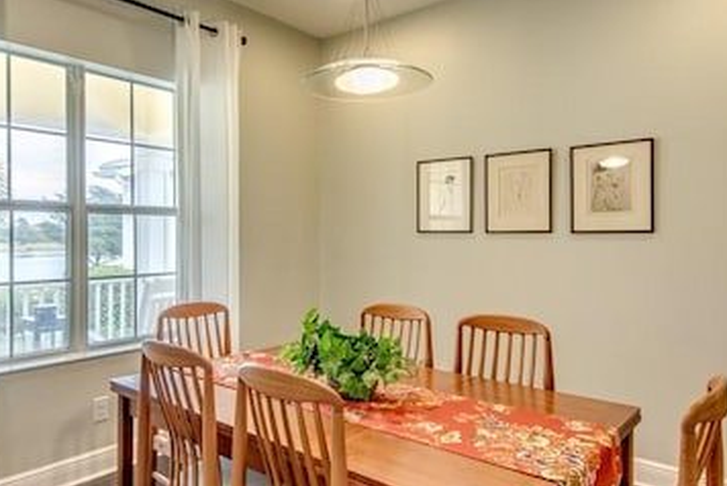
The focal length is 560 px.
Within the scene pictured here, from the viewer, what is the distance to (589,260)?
3189 millimetres

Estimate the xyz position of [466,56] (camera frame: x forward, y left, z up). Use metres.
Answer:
(3.63, -0.65, 1.20)

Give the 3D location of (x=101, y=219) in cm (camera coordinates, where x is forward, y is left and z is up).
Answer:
(308, 149, 13)

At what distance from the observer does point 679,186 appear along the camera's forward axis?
9.59ft

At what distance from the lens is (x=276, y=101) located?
4.02 meters

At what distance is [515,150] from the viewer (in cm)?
344

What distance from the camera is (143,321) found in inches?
129

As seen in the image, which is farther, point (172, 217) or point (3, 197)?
point (172, 217)

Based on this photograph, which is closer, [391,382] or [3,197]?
[391,382]

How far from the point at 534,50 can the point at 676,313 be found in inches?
65.3

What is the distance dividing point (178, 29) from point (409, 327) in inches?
86.9

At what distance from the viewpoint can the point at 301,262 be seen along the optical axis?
4.25m

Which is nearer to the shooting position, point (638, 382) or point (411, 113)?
point (638, 382)

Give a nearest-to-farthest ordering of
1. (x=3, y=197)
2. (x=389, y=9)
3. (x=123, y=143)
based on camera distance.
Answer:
(x=3, y=197) → (x=123, y=143) → (x=389, y=9)

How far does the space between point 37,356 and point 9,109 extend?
1.26 meters

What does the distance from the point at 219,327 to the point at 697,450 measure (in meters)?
2.15

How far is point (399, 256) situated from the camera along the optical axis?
3.96 m

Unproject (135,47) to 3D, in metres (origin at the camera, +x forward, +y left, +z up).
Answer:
(3.12, 1.31, 1.12)

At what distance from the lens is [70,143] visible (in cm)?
292

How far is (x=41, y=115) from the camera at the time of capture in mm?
2815

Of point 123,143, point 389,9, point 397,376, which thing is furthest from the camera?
point 389,9

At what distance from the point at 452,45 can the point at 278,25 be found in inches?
50.3

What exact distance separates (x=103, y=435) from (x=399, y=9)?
3.27 metres
